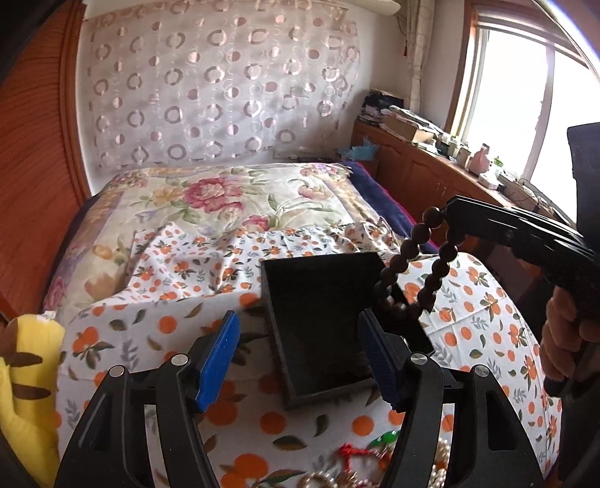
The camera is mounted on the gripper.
1. Depth comparison between pixel (158,140) and pixel (179,362): which is farther?
Pixel (158,140)
2. Tell me the depth offset from pixel (333,261) to pixel (325,83). (Unit: meters) Round it.
1.31m
3. What's the depth to pixel (404,395)? (Unit: meters) Round it.
0.06m
4. please estimate depth for pixel (318,371)
(Unit: meters) Round it.
0.20m
5. Estimate the distance between the camera and pixel (186,270). (Unit: meters) Round it.
0.59m
6. what is distance between pixel (325,83) and pixel (158,140)
(Unit: meters) Round it.
1.46m
7. what's the real distance pixel (186,270) to pixel (333,261)
(Unit: meters) Round it.
0.50m
